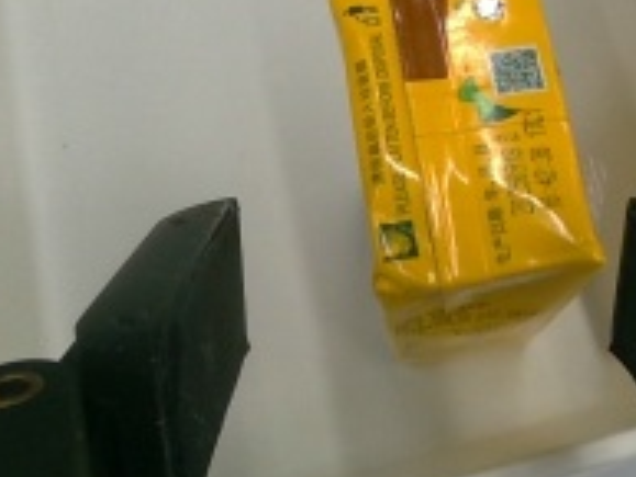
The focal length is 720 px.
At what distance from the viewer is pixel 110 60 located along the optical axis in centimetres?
26.9

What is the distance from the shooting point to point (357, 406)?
21.9 cm

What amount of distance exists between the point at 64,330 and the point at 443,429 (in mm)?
125

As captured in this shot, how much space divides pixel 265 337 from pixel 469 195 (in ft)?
0.395

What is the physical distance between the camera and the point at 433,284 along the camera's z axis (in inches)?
4.81

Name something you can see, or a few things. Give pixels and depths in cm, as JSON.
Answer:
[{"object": "carton", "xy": [469, 146], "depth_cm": 12.7}]

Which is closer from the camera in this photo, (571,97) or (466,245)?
(466,245)

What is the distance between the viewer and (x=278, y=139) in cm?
25.0

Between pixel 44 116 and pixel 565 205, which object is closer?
pixel 565 205

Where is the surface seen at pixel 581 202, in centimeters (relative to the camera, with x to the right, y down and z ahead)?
(4.6, -0.6, 12.0)

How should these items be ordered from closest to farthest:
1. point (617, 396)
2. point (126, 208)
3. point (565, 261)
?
1. point (565, 261)
2. point (617, 396)
3. point (126, 208)

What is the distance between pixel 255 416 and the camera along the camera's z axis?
0.223m

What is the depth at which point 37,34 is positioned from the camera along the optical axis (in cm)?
27.7

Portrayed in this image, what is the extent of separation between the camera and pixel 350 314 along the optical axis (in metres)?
0.227

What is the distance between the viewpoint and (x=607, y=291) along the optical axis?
212mm

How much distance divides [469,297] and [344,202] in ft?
0.368

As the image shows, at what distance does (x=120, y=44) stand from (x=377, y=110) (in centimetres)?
16.9

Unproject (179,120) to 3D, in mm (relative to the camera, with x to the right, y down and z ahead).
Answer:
(-48, -42, 258)
